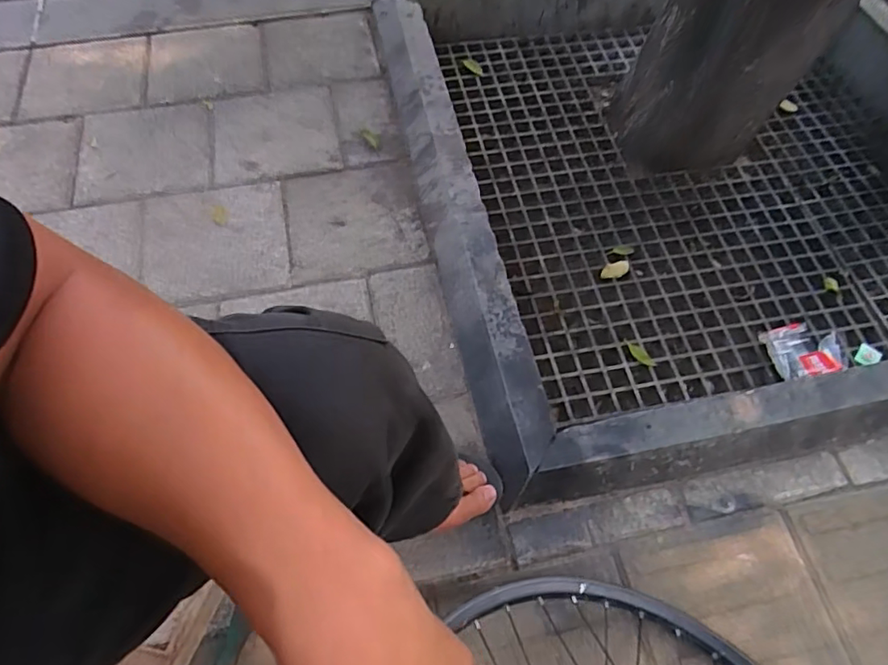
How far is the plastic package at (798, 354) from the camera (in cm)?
92.7
